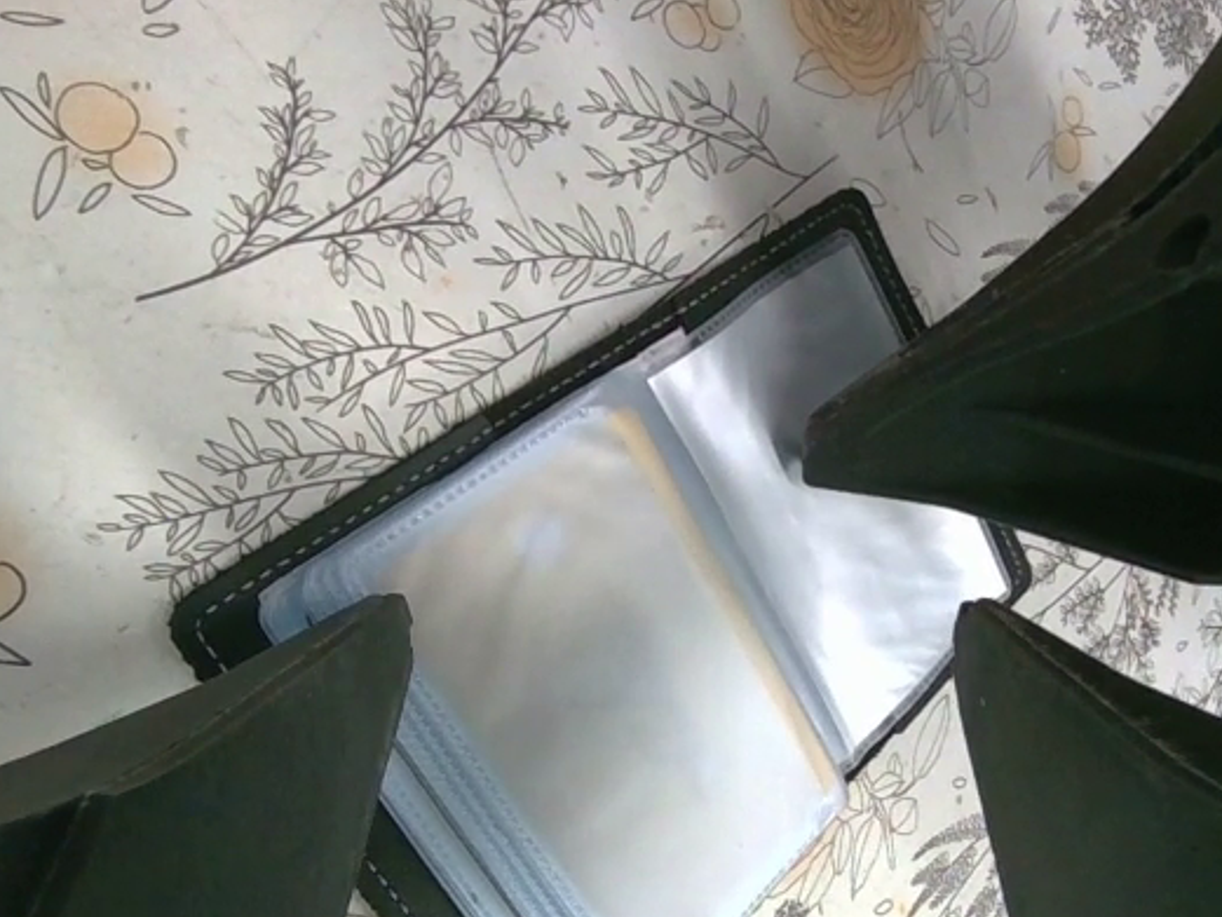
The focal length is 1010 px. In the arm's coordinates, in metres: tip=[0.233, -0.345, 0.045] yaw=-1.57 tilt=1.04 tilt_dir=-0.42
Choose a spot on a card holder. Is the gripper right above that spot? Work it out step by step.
Card holder: at (681, 608)
Spot straight below the gripper: (595, 604)
Gap right in the image ≈ 0.017 m
Gap up in the image ≈ -0.002 m
Image right, in the arm's axes = (cos(yaw), sin(yaw)) = (cos(-1.57), sin(-1.57)) = (0.001, -1.000)
Image up, in the arm's axes = (-sin(yaw), cos(yaw)) = (1.000, 0.001)
Move = gap right * image right + gap up * image up = 0.017 * (0.001, -1.000) + (-0.002) * (1.000, 0.001) = (-0.002, -0.017) m
Goal = tip + move = (0.233, -0.345) + (-0.002, -0.017) = (0.231, -0.362) m
Length of the move = sqrt((-0.002)^2 + (-0.017)^2) = 0.017 m
Lined up (within 0.02 m)? 0.017 < 0.02, so yes
